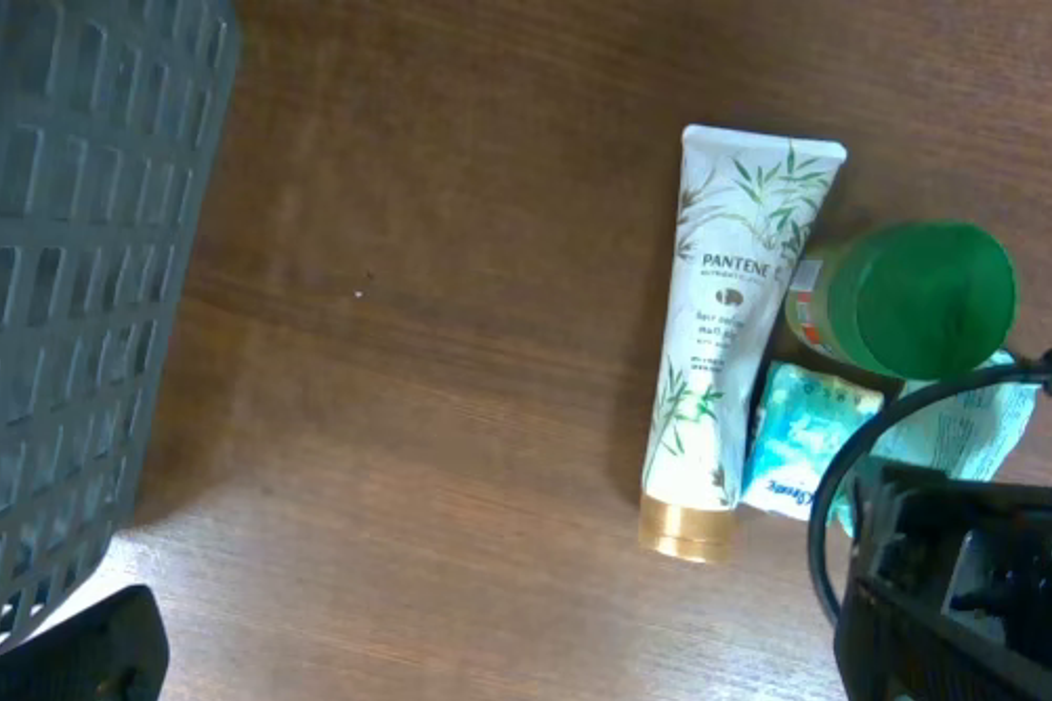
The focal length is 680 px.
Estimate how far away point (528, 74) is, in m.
0.35
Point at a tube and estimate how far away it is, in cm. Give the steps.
Pixel: (759, 177)
Opposite edges: (711, 561), (765, 136)
Size in pixels = sqrt((765 - 711)^2 + (561 - 136)^2) = 428 px
True size ≈ 21.0 cm
Distance = focal length * true size / size in pixels = 680 * 21.0 / 428 = 33.4 cm
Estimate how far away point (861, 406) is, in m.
0.34
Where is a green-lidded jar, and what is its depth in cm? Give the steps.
Pixel: (903, 294)
Opposite edges: (899, 225), (899, 376)
Size in pixels = 376 - 225 = 151 px
True size ≈ 6.1 cm
Distance = focal length * true size / size in pixels = 680 * 6.1 / 151 = 27.5 cm
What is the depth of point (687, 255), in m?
0.33
